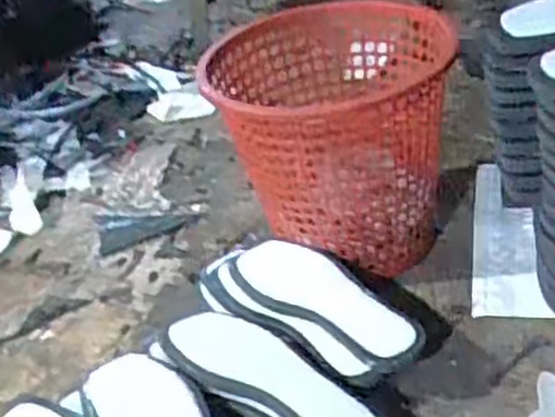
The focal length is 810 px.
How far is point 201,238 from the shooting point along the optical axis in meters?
1.016

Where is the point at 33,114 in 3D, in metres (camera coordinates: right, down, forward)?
(-0.389, -0.151, 1.351)

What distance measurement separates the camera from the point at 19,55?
4.770 feet

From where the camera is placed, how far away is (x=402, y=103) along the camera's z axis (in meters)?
0.733

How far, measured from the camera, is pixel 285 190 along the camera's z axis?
0.806 metres

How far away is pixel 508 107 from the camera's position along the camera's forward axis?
64.8cm

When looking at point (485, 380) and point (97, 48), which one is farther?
point (97, 48)

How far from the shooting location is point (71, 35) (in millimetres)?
1636

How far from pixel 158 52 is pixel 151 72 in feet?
0.362

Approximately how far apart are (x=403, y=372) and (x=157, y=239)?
16.13 inches

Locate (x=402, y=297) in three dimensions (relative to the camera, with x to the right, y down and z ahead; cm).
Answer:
(12.9, 9.1, 82.4)

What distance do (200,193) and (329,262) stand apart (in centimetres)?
33.5

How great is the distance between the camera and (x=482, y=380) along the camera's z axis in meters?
0.726

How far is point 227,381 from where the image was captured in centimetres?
69.0

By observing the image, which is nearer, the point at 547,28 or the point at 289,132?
the point at 547,28

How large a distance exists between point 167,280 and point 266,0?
0.956m

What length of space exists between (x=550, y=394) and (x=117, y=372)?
37.7 cm

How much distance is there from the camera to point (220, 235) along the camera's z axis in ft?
3.328

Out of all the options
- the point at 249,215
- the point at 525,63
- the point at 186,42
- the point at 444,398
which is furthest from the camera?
the point at 186,42

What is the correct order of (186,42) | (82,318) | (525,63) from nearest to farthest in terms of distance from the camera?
(525,63)
(82,318)
(186,42)

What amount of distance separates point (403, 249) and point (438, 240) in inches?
2.07

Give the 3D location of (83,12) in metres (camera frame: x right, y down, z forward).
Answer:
(-0.378, -0.384, 1.648)

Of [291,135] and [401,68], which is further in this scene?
[401,68]
